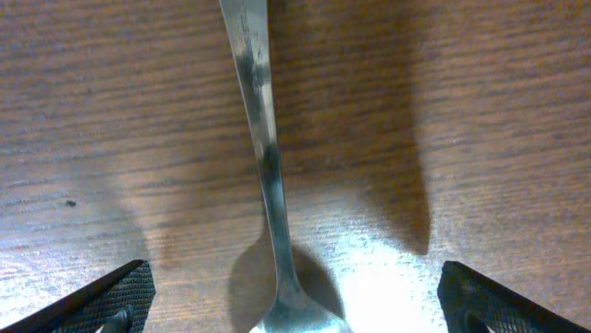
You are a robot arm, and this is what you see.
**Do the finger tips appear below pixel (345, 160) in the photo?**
yes

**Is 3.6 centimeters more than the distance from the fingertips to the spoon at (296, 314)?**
yes

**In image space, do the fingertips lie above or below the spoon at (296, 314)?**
above

